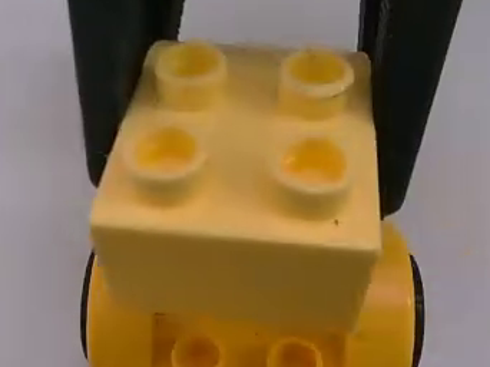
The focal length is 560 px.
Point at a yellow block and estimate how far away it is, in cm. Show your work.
Pixel: (235, 207)
Opposite edges: (104, 171), (377, 194)
Span in the image = √((377 − 104)² + (194 − 171)²) = 274 px
Actual span ≈ 3.5 cm
Depth = focal length × actual span / span in the image = 560 × 3.5 / 274 = 7.2 cm
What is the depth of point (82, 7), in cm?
7.1
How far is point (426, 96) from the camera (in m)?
0.071
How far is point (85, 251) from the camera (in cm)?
14.0
